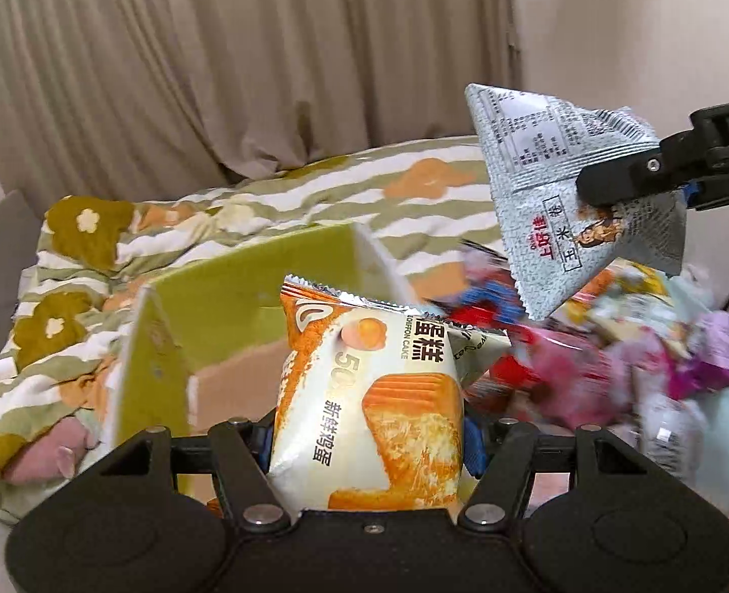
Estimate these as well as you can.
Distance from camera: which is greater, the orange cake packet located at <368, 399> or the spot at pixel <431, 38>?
The spot at pixel <431, 38>
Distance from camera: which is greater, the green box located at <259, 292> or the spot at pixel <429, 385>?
The green box located at <259, 292>
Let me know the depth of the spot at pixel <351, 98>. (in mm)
Roughly 1250 mm
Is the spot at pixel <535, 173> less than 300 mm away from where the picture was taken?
Yes
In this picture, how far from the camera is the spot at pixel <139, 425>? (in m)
Roughly 0.258 m
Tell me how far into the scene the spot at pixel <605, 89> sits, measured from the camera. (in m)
Roughly 0.862 m
